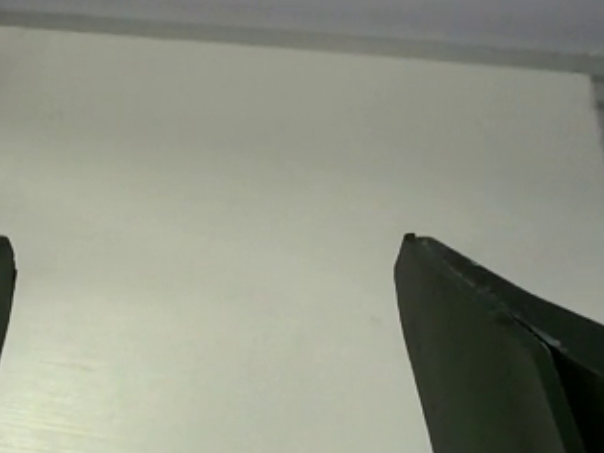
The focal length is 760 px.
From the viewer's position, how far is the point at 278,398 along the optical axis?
50.4 centimetres

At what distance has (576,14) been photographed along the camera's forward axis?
640 mm

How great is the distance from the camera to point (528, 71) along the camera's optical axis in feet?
2.156

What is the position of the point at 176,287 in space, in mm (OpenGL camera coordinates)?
(-89, -43, -534)

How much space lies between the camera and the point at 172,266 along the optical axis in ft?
1.778

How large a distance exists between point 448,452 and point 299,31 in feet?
1.903

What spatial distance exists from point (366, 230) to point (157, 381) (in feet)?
0.611

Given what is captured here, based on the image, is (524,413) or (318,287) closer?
(524,413)

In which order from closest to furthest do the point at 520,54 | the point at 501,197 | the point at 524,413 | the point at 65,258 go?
the point at 524,413
the point at 65,258
the point at 501,197
the point at 520,54

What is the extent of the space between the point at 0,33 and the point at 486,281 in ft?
2.043

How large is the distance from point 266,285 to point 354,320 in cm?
6.5

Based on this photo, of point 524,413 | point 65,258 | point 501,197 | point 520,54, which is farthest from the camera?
point 520,54

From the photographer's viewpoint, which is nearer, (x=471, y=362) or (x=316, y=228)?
(x=471, y=362)

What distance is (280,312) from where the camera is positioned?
53.3 centimetres

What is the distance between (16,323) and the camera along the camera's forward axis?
51.0 cm

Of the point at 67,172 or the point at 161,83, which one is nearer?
the point at 67,172

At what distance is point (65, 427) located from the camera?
48.1 cm

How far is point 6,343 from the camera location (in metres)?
0.503

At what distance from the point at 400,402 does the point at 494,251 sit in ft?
0.443

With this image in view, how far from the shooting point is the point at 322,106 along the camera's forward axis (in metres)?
0.621

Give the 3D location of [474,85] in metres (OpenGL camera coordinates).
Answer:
(0.143, 0.120, -0.645)

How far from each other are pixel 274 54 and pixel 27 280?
0.921 feet

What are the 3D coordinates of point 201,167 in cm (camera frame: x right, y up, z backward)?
(-7.9, 4.7, -58.4)
